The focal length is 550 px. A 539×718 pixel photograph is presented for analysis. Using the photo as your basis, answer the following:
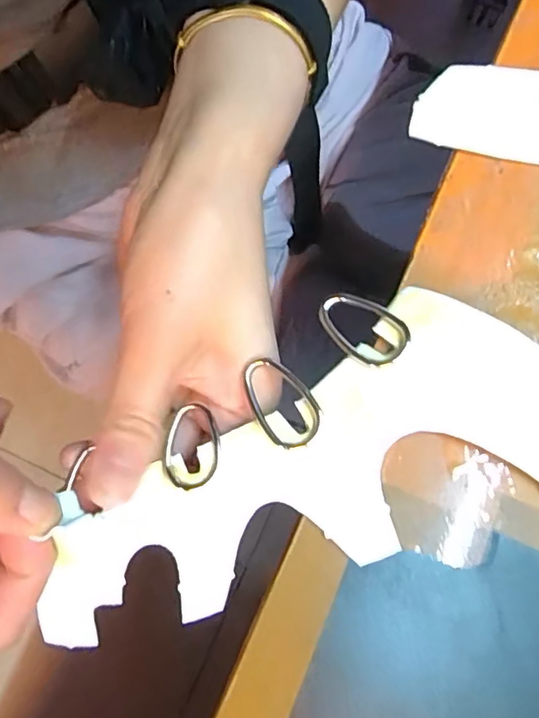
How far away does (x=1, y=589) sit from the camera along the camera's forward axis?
0.540 ft

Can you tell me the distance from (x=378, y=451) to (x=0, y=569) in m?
0.124

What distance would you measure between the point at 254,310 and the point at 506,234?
0.094 meters

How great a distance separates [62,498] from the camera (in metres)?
0.175

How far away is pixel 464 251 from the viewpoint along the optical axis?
192mm

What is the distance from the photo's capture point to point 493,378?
0.175 metres

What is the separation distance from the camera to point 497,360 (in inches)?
6.91

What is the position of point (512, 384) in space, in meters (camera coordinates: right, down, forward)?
(0.077, 0.008, 0.174)

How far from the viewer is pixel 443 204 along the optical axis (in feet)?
0.644

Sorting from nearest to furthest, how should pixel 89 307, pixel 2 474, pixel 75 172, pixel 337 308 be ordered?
pixel 2 474 < pixel 337 308 < pixel 75 172 < pixel 89 307

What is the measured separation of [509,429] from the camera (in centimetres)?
17.4

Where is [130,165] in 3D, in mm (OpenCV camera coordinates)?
(-79, -111, 312)

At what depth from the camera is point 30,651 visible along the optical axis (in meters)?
0.859

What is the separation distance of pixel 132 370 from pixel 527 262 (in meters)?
0.140

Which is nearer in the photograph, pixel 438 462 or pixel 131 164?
pixel 438 462

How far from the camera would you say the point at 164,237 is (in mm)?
171

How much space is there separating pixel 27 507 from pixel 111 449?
3.0 cm

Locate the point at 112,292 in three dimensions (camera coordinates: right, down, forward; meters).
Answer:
(-0.102, -0.043, 0.355)

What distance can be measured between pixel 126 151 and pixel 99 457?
0.678 ft

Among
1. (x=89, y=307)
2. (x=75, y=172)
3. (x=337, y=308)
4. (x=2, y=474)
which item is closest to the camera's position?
(x=2, y=474)

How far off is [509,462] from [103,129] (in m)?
0.265

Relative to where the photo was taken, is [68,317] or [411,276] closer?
[411,276]

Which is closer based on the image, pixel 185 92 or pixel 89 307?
pixel 185 92
